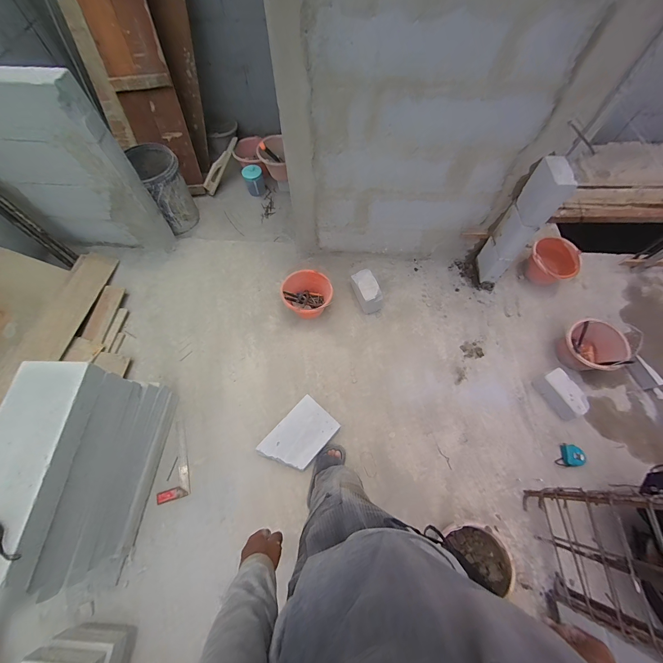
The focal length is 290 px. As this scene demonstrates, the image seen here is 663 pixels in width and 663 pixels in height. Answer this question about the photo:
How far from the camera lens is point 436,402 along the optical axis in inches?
54.07

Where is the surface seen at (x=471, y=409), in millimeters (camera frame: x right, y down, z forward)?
(648, 362, 1358)

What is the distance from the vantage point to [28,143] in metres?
1.16

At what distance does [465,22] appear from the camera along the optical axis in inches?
32.13

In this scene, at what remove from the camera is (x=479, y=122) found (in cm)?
103.7

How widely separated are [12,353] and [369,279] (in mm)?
1721

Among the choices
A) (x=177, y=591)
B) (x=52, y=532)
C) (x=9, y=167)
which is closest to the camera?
(x=52, y=532)

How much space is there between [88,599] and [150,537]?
328 mm

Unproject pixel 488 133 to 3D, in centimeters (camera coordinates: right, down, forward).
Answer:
(57.4, -72.4, 107.1)

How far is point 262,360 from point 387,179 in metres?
1.01

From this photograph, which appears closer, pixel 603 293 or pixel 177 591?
pixel 177 591

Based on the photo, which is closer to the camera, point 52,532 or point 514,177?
point 52,532

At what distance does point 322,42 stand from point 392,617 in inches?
49.62

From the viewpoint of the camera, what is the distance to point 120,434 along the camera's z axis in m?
1.05

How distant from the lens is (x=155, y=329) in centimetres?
156.2

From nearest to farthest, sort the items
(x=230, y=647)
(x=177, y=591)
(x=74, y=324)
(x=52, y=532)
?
1. (x=230, y=647)
2. (x=52, y=532)
3. (x=177, y=591)
4. (x=74, y=324)

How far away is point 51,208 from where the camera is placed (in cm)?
149.8

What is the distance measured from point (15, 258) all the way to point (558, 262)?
9.070ft

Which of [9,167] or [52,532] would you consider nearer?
[52,532]

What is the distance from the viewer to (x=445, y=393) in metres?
1.39

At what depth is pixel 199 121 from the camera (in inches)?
75.56

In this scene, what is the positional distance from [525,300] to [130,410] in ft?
6.24

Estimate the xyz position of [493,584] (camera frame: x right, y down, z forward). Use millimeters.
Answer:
(539, 843, 973)
